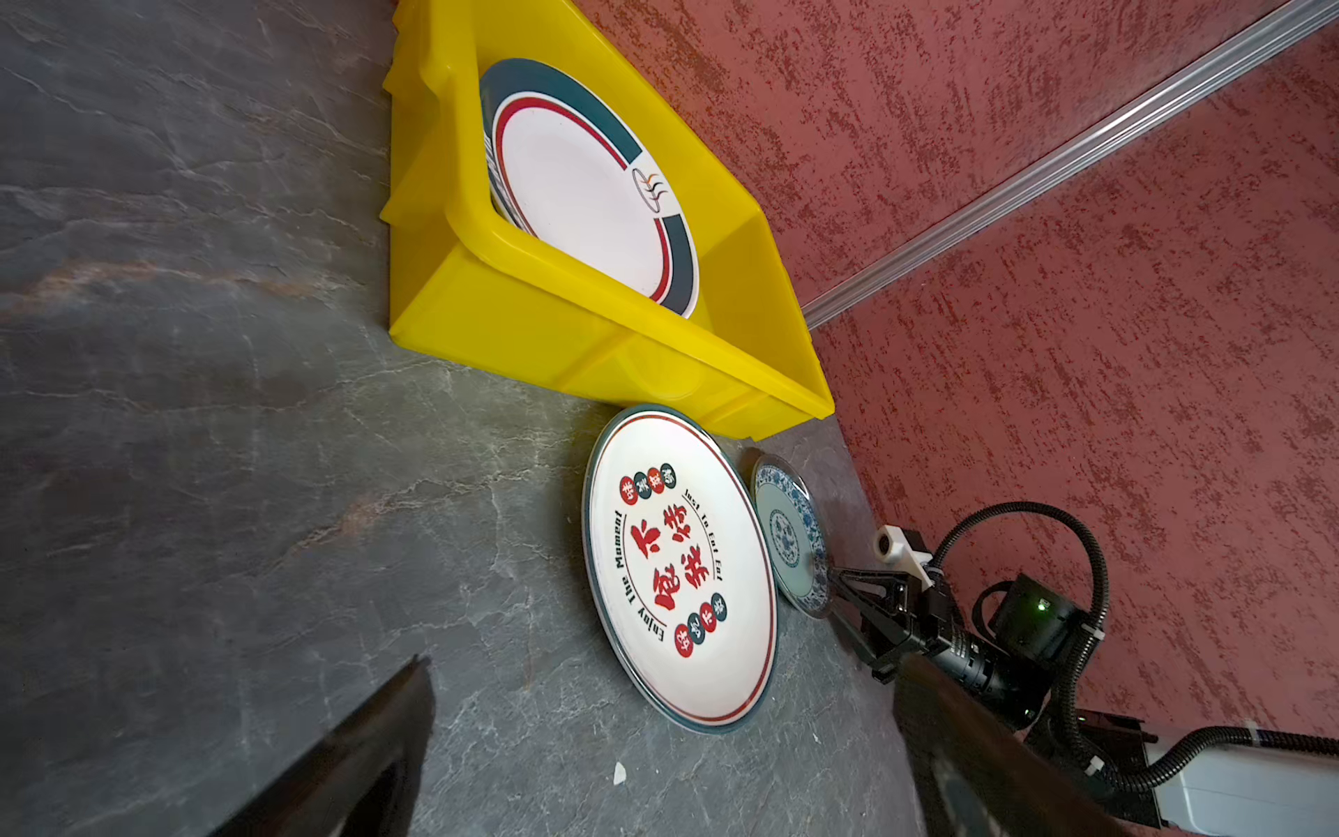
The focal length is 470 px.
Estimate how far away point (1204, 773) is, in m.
0.34
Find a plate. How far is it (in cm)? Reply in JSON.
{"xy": [676, 550], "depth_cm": 32.9}
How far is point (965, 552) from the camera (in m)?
0.72
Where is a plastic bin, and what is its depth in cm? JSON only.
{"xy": [495, 303], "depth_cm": 21.3}
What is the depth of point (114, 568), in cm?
13.9
